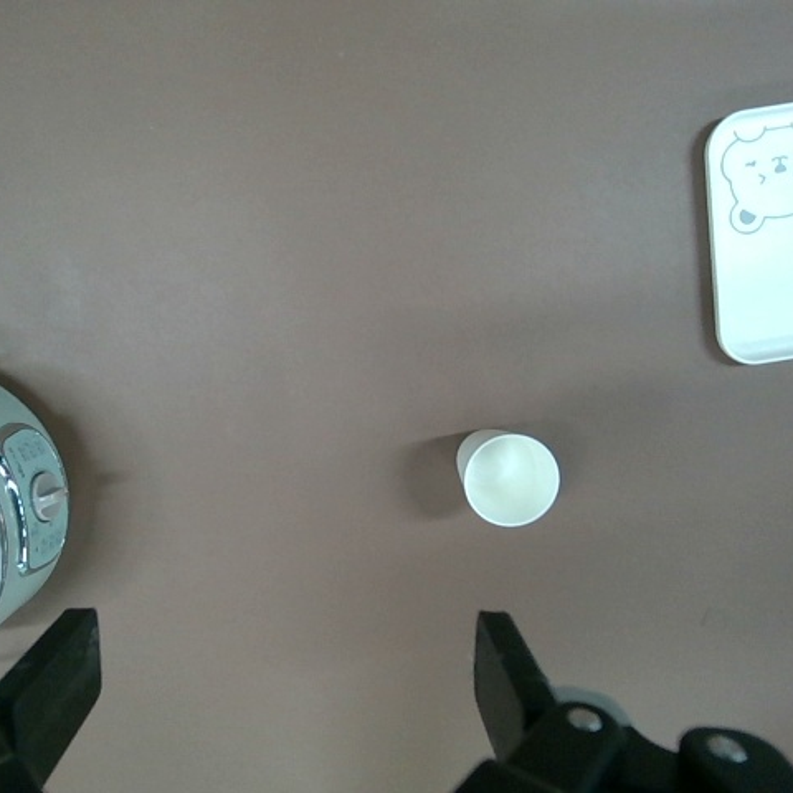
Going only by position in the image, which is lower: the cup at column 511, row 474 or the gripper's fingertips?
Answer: The gripper's fingertips.
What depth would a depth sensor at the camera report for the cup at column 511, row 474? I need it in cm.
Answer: 53.5cm.
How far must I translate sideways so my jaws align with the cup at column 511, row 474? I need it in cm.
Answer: 16.3cm to the right.
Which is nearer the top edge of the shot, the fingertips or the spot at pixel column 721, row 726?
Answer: The fingertips.
